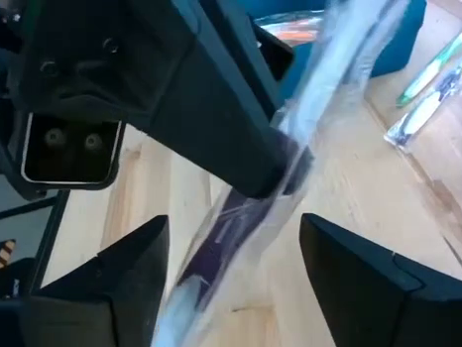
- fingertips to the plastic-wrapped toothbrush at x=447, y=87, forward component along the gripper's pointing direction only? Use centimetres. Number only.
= 23.4
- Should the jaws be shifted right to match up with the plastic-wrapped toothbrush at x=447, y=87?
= yes
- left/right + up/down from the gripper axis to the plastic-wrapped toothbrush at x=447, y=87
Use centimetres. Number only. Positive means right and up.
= [22.4, 2.6]
